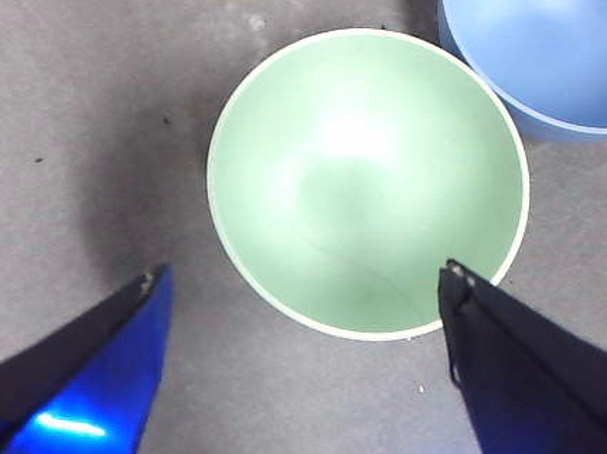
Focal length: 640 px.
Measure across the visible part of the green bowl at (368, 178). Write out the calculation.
Actual size ≈ 15.0 cm
Opposite edges: (243, 279), (488, 88)
Size in pixels = sqrt((488 - 243)^2 + (279 - 88)^2) = 311 px
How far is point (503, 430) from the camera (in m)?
0.089
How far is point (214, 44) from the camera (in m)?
0.404
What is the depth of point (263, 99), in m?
0.329
